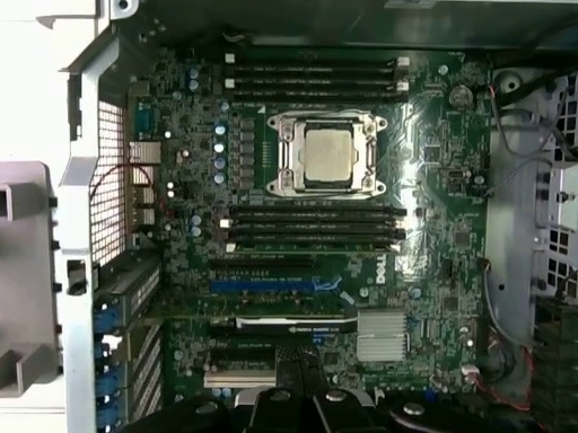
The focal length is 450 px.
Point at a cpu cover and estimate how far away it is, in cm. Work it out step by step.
Pixel: (326, 118)
Edge pixels: (279, 154), (376, 154)
Size in the image = 376 - 279 = 97 px
True size ≈ 8.3 cm
Depth = focal length · true size / size in the image = 450 · 8.3 / 97 = 38.5 cm
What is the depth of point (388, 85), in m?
0.379
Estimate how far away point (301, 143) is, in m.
0.379
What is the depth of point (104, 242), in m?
0.305
